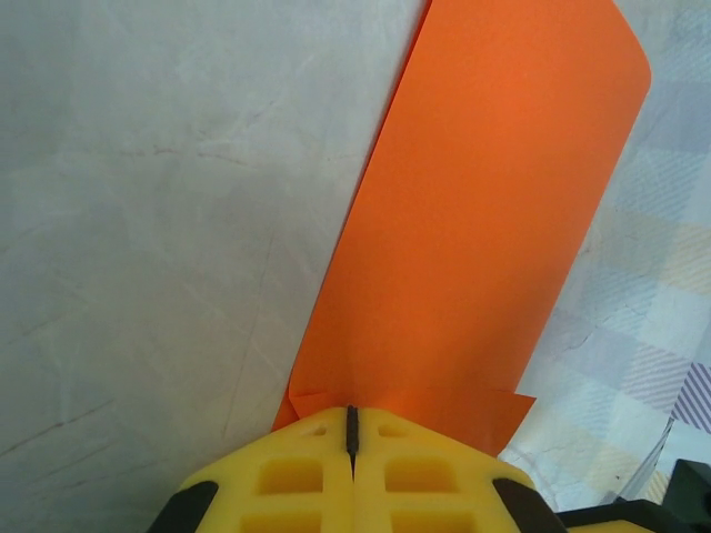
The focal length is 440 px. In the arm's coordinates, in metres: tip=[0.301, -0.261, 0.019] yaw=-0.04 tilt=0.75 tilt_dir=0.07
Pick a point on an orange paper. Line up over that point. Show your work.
Orange paper: at (519, 97)
Spot straight below the gripper: (344, 426)
Gap right in the image ≈ 0.050 m
Gap up in the image ≈ 0.066 m
Image right, in the arm's axes = (cos(yaw), sin(yaw)) = (cos(-0.04), sin(-0.04)) = (0.999, -0.040)
Image up, in the arm's axes = (-sin(yaw), cos(yaw)) = (0.040, 0.999)
Move = gap right * image right + gap up * image up = 0.050 * (0.999, -0.040) + 0.066 * (0.040, 0.999) = (0.053, 0.064) m
Goal = tip + move = (0.301, -0.261) + (0.053, 0.064) = (0.354, -0.197) m
Length of the move = sqrt(0.053^2 + 0.064^2) = 0.083 m
Lined up before the move (within 0.02 m)? 0.083 >= 0.02, so no
